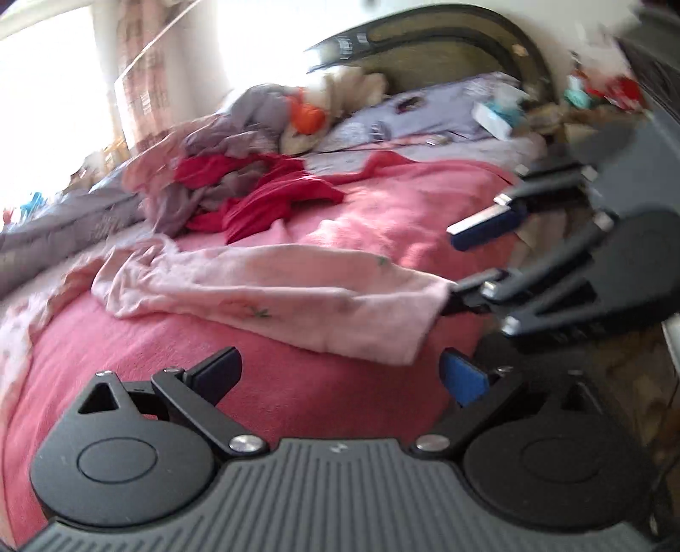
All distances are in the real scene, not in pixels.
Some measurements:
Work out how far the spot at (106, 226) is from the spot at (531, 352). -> 1.120 m
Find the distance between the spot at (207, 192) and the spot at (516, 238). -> 0.485 m
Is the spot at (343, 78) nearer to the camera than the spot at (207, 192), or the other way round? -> The spot at (207, 192)
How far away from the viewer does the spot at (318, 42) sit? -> 1.246 m
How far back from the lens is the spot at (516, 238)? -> 0.365 m
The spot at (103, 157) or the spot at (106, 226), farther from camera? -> The spot at (103, 157)
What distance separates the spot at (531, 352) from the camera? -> 0.100 m
